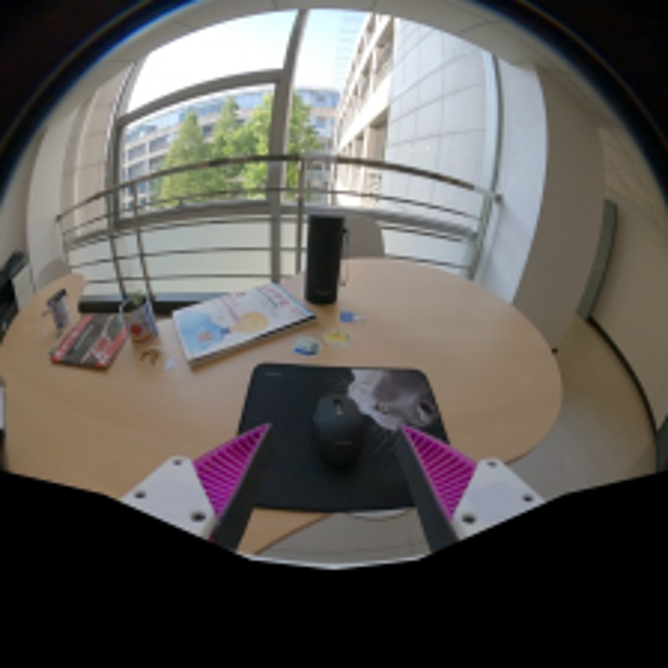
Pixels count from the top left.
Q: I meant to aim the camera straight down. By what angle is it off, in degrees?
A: 54
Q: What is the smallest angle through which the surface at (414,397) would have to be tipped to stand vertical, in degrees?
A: 89
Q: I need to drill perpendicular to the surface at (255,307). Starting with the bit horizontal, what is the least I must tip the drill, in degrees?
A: 89
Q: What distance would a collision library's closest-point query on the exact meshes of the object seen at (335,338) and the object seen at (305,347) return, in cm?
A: 1.9
